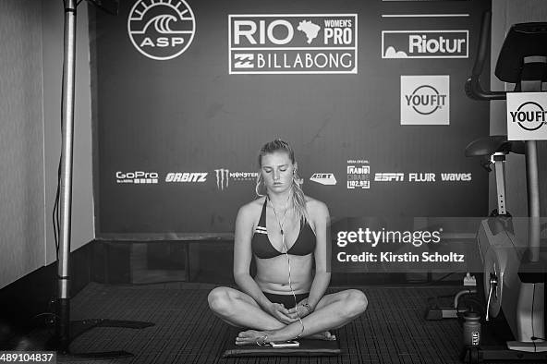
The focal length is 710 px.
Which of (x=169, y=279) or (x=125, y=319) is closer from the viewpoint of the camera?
(x=125, y=319)

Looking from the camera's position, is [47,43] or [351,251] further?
[351,251]

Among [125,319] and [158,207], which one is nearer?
[125,319]

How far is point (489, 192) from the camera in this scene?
4.68 m

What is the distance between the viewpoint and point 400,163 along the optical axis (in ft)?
15.3

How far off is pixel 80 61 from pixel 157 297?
1587mm

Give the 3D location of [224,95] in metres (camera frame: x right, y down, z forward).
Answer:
(-0.32, -0.57, 4.67)

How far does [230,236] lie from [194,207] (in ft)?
1.02

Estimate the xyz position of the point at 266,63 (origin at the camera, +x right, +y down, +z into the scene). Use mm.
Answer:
(-45, -772, 4621)

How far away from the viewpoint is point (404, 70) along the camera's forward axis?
4607 mm

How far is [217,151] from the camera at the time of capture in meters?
4.70

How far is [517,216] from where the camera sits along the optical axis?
14.6 ft

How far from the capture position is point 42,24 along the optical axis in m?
4.09

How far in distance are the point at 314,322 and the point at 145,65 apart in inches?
89.4

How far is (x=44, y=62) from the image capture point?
4.11 metres

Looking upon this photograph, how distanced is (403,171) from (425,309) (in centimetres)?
100

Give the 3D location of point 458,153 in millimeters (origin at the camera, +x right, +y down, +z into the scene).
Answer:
(1212, -184, 4649)

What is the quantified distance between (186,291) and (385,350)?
1.74m

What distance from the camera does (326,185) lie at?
4706 mm

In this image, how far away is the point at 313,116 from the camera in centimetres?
466

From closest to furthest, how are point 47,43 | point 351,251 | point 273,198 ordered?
point 273,198, point 47,43, point 351,251

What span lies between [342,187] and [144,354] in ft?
6.32

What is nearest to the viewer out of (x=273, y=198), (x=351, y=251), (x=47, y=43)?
(x=273, y=198)
